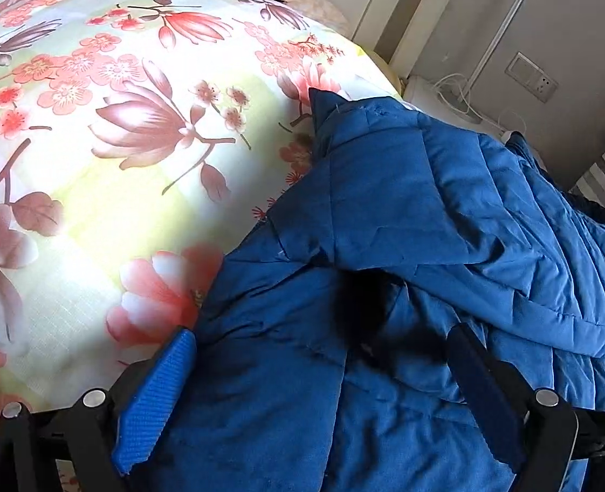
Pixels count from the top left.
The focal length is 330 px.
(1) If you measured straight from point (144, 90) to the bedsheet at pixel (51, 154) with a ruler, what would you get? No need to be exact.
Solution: About 7 centimeters.
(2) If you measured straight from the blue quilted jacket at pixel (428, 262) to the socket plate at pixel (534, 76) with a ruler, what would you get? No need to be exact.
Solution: About 110 centimeters.
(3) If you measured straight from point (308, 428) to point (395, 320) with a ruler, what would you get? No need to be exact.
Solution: About 5 centimeters.
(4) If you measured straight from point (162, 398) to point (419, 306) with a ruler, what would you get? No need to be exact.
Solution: About 10 centimeters.
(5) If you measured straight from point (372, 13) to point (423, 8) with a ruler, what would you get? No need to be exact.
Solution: About 16 centimeters.
